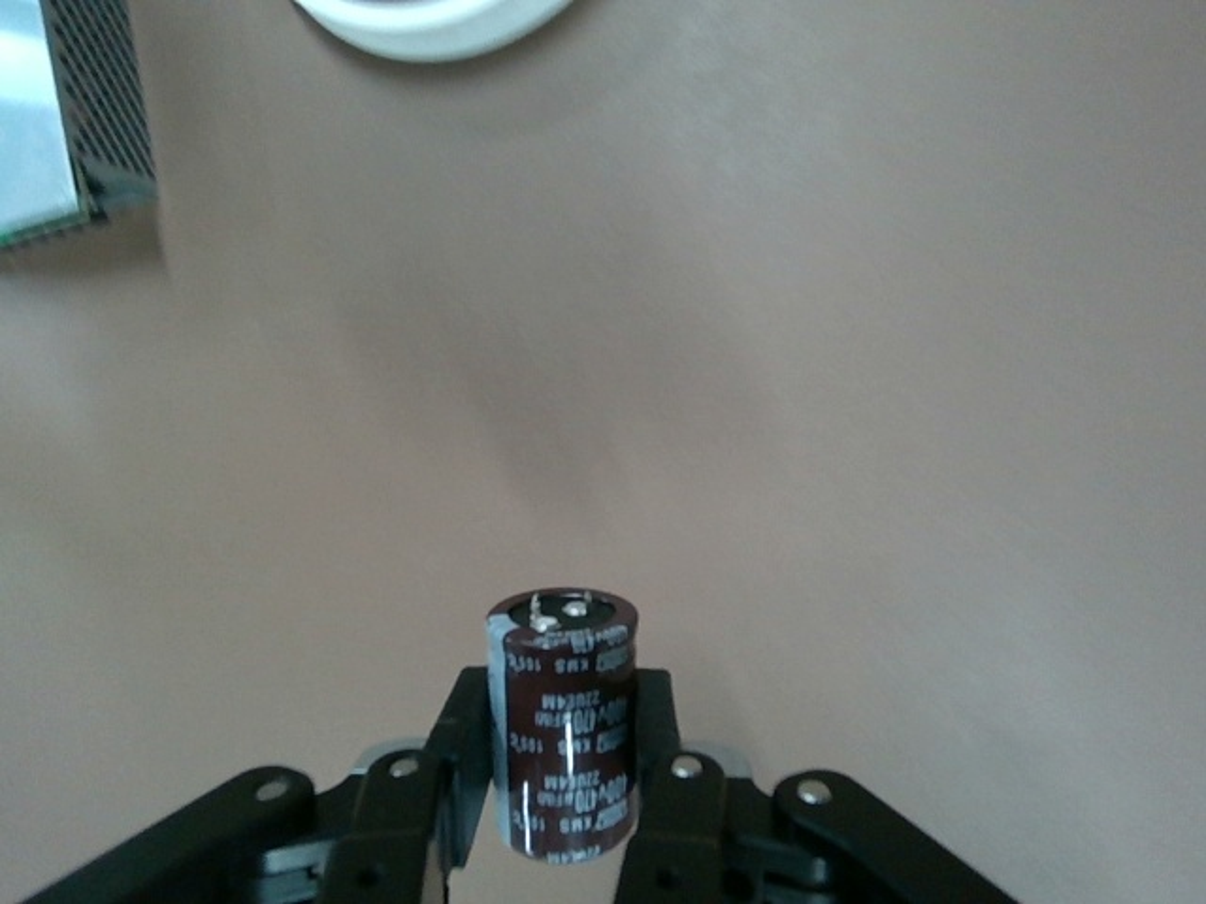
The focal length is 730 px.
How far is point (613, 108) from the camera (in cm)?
24.9
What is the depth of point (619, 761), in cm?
13.8
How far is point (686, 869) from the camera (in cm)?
8.7
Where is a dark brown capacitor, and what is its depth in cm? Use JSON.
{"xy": [564, 727], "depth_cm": 13.3}
